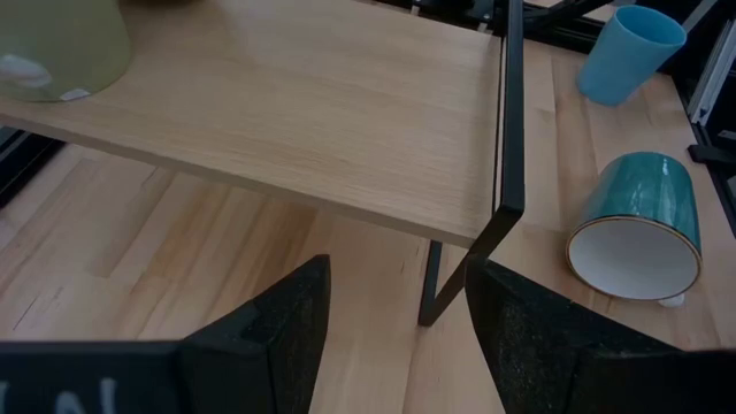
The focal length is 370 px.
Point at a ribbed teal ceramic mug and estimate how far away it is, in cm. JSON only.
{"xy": [635, 258], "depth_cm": 32.2}
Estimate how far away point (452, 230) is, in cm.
19.5
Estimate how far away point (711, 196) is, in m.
0.44
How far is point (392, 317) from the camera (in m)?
0.32
